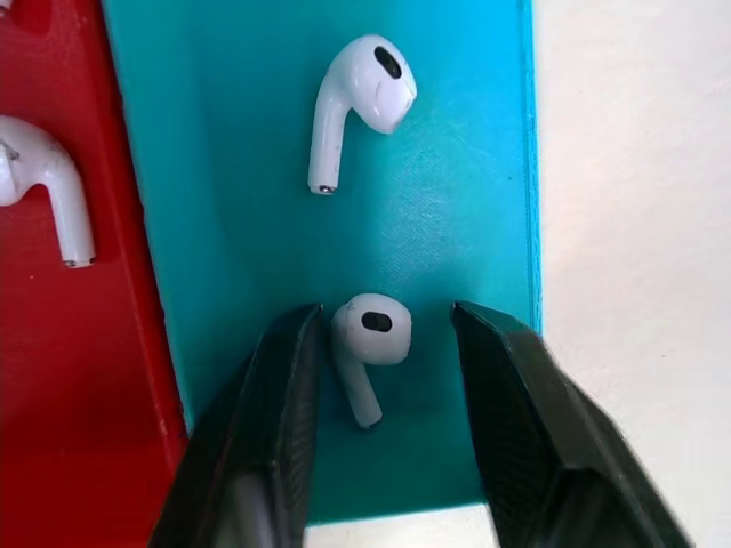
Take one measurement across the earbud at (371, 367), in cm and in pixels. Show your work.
Physical size ≈ 2.9 cm
Edges: (371, 293), (371, 427)
Size in the image = 427 - 293 = 134 px
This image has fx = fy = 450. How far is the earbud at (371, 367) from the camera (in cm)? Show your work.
Distance from the camera = focal length * physical size / size in the image = 450 * 2.9 / 134 = 9.7 cm
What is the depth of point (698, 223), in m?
0.11
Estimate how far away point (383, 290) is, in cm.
9.4
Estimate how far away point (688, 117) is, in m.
0.11
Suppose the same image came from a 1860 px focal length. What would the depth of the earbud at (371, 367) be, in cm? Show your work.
Distance from the camera = focal length * physical size / size in the image = 1860 * 2.9 / 134 = 40.3 cm
